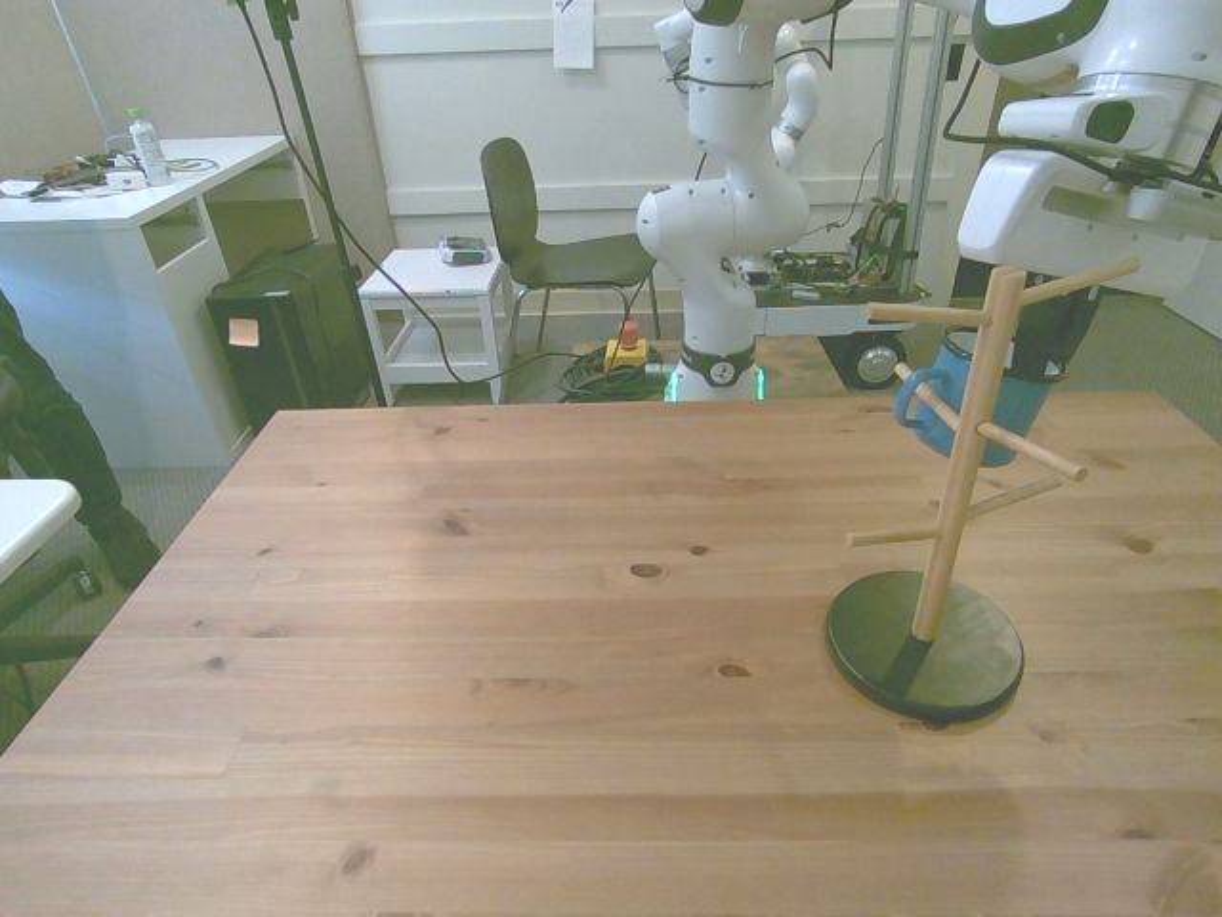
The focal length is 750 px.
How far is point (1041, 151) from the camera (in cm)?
46.6
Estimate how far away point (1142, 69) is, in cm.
46.4
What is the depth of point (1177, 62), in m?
0.46
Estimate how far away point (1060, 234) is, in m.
0.50
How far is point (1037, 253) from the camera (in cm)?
50.0
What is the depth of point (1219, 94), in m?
0.46
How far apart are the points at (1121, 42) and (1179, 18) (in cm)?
3.0
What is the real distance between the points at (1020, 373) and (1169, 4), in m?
0.24
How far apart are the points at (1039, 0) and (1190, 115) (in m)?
0.12
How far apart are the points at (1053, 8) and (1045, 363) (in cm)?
23.7
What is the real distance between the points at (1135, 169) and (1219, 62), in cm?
6.8
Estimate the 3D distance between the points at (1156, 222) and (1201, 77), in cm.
9.8
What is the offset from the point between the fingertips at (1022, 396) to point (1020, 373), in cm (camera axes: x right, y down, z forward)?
-0.8, -1.6, -1.1
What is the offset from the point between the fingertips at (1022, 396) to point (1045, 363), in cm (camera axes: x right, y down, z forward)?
0.5, -2.2, -2.1
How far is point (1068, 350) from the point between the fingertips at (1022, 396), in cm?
4.4
